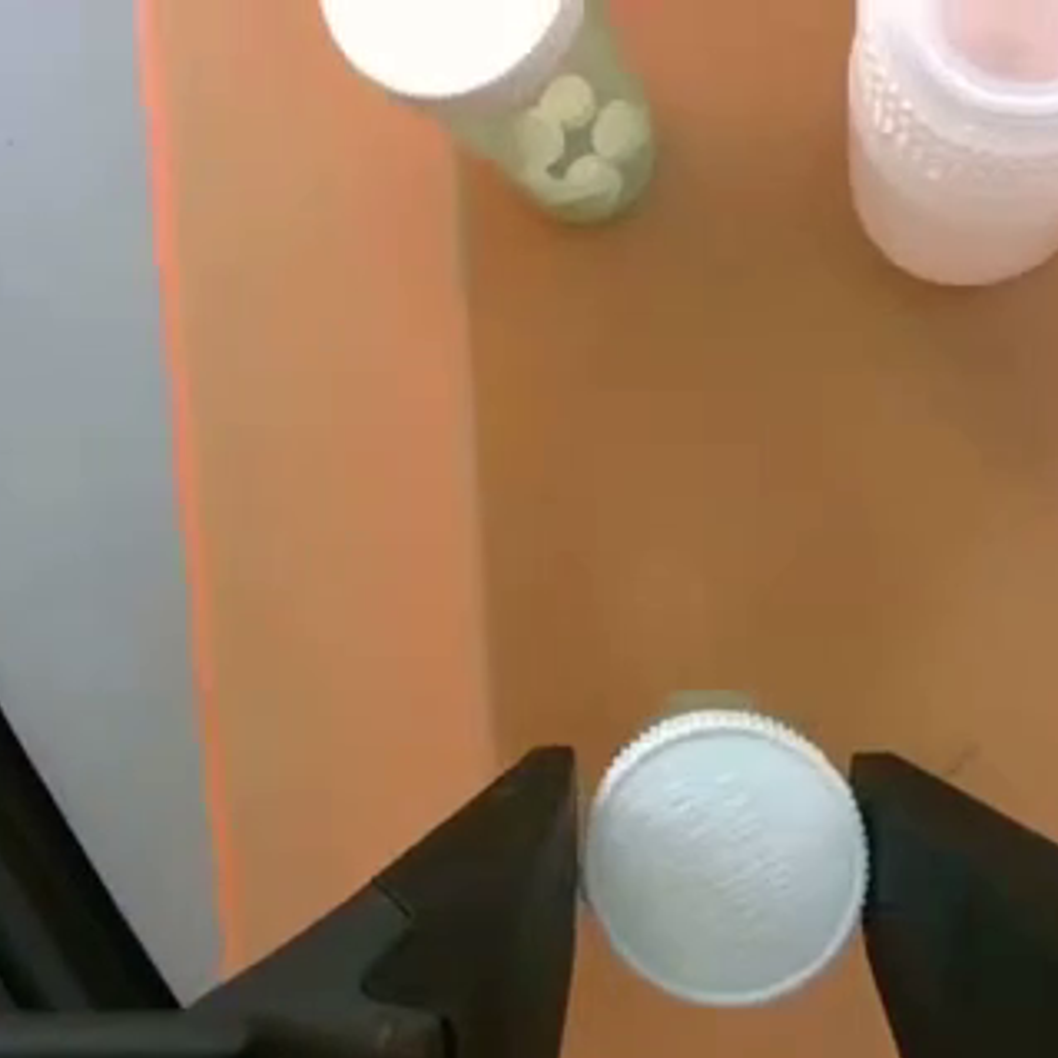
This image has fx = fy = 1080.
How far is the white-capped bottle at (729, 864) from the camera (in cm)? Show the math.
True span ≈ 2.6 cm
Endpoints: (620, 754), (828, 963)
Apparent span = √((828 − 620)² + (963 − 754)²) = 295 px
Depth = focal length × true span ÷ apparent span = 1080 × 2.6 ÷ 295 = 9.5 cm
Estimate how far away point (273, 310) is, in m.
0.18
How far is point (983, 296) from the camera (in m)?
0.16
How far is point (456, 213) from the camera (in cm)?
17.3
